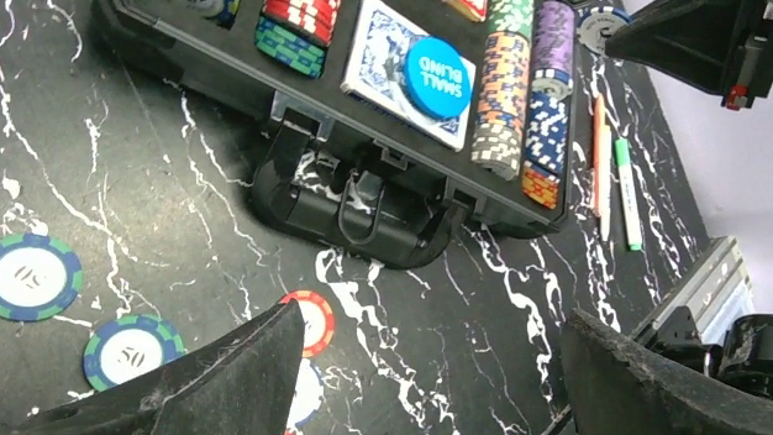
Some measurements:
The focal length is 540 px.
Q: If we only count the gripper's forward direction, how far is the loose chips at (29, 278) from the fingertips? A rough figure will do.
A: Something like 6 cm.
Q: Horizontal alignment with the loose chips at (29, 278) requires moving which way, left or right?
A: Confirmed: left.
